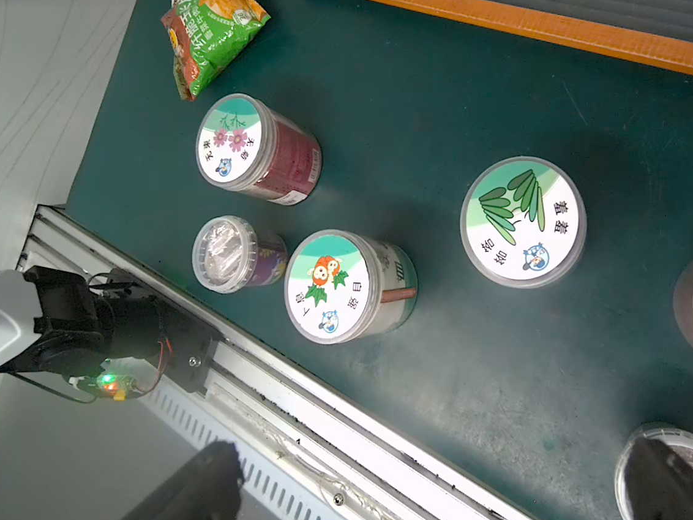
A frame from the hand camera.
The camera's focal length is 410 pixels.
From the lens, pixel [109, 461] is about 582 mm away.
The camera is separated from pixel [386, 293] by 337 mm.
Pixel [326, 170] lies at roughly 455 mm from the camera.
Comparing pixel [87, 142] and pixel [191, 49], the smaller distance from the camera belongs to pixel [191, 49].
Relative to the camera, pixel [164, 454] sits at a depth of 534 mm.
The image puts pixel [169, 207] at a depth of 580 mm.
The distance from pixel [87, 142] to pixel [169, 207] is 250 mm.
